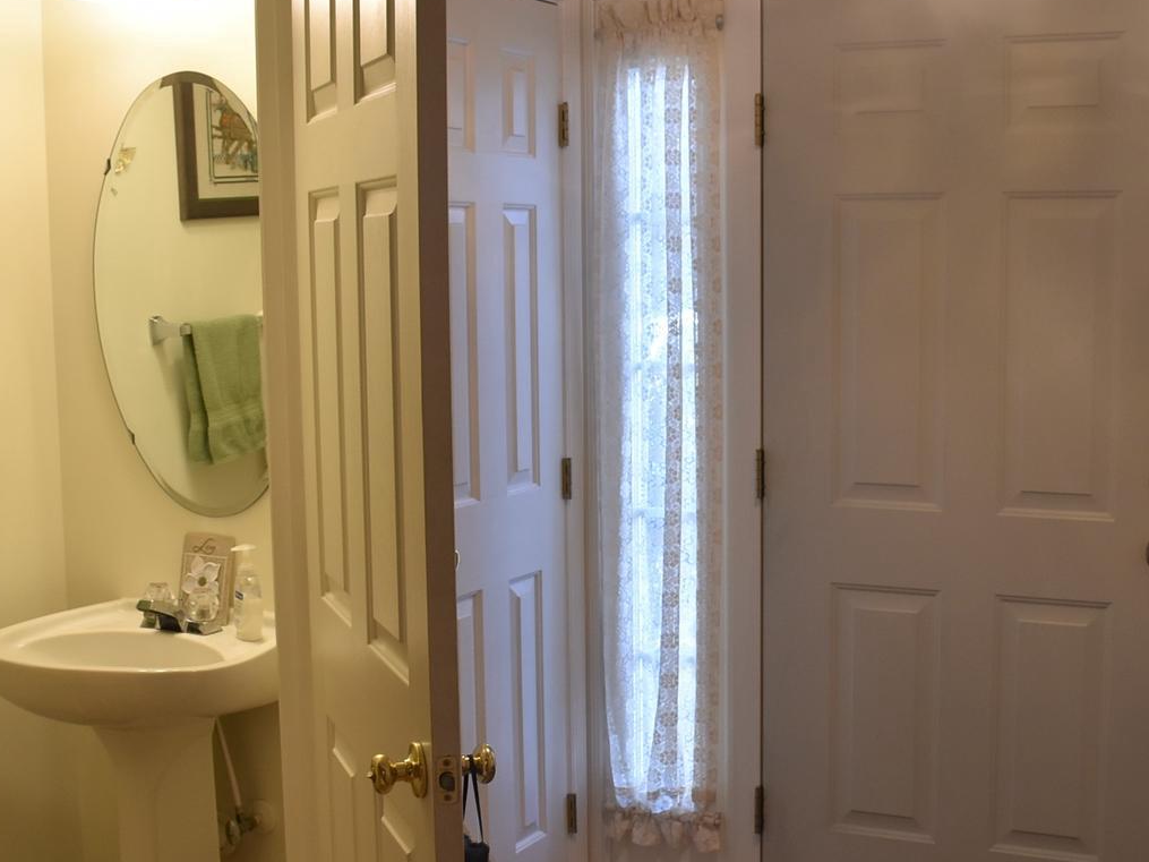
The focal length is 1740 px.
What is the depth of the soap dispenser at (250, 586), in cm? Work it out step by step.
Edge pixels: (248, 543), (248, 641)
True span ≈ 17.3 cm
Apparent span = 641 - 543 = 98 px
Distance = focal length × true span / apparent span = 1740 × 17.3 / 98 = 307.2 cm
